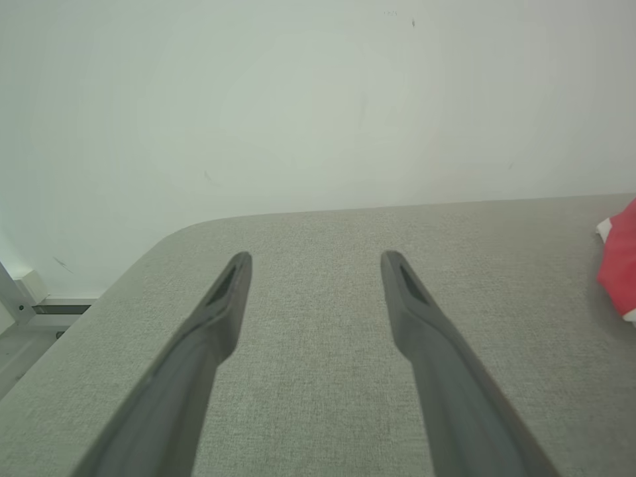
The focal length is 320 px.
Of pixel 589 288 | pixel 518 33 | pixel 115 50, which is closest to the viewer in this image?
pixel 589 288

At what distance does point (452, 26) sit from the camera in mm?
521

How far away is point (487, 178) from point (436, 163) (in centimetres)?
10.2

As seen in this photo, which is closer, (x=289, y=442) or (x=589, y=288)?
(x=289, y=442)

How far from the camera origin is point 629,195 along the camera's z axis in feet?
1.474

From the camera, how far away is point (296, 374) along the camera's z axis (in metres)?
0.237

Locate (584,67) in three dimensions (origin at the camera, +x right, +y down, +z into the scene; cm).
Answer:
(43.8, -28.2, 52.7)

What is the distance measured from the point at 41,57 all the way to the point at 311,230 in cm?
65.0

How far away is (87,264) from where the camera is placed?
2.656 feet

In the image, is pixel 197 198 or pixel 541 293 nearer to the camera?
pixel 541 293

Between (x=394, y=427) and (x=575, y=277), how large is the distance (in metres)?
0.220

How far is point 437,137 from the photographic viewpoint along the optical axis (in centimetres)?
59.7

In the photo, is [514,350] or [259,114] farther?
[259,114]

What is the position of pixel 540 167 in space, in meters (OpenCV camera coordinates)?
(0.414, -0.132, 0.603)

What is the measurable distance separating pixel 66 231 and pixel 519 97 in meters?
1.013

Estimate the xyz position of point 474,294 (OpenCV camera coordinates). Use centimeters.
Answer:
(13.6, 4.9, 28.1)

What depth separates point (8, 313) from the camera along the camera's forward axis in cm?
78.4

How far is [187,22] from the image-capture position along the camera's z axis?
0.555 meters

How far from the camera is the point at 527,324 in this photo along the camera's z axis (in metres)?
0.247

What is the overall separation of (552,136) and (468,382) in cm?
67.0

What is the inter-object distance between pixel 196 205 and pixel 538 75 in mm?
683

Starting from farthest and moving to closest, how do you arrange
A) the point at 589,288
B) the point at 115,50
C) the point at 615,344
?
the point at 115,50 → the point at 589,288 → the point at 615,344

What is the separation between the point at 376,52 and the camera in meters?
0.548
